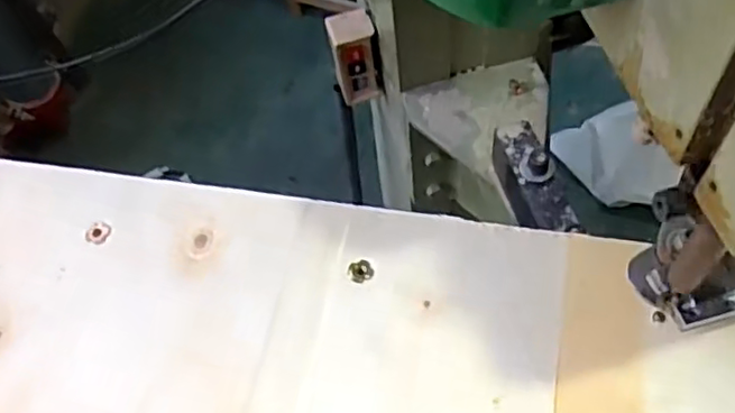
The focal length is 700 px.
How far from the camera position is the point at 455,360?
451 mm

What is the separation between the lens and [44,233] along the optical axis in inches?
20.77

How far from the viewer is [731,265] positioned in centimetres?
41.6

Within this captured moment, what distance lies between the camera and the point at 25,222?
533mm

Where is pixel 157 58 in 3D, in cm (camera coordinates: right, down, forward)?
(-53.9, -38.1, 184.1)

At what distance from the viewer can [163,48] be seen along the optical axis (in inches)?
72.62

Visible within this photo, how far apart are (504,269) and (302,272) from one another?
0.454 feet

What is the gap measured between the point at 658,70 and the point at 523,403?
233 mm

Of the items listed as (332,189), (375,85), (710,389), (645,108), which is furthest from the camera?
(332,189)

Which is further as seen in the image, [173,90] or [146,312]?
[173,90]

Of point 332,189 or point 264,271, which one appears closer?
point 264,271

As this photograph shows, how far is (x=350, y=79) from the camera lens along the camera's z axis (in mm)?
831

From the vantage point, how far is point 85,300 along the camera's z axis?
19.71 inches

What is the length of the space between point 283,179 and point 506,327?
4.339 feet

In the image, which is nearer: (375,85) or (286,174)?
(375,85)

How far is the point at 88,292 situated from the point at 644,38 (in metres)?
0.401

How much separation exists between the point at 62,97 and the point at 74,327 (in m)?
1.496

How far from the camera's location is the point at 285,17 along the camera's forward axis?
1.968m

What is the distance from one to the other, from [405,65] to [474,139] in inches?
4.22

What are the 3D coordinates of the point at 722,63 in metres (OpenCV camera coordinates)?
(0.126, -0.051, 0.244)

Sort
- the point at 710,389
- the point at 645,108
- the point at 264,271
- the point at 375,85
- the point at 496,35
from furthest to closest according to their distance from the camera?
the point at 375,85 > the point at 496,35 > the point at 264,271 > the point at 710,389 > the point at 645,108

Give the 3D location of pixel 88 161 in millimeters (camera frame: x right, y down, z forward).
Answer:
(-717, -117, 1848)

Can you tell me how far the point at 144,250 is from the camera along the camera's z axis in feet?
1.692
